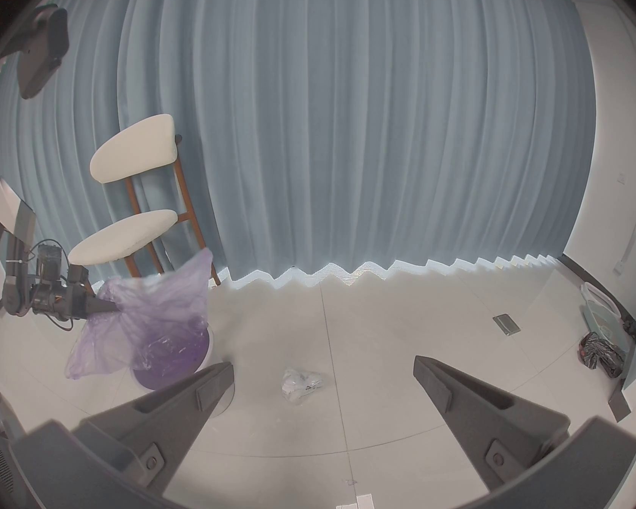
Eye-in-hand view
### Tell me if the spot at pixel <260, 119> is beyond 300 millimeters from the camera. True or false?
True

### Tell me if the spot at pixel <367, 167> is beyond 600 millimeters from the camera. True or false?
True

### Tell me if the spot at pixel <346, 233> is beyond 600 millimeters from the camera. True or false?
True

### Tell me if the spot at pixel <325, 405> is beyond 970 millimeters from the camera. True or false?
False

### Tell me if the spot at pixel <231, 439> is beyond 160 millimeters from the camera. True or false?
True

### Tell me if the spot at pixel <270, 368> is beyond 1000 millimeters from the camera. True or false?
False

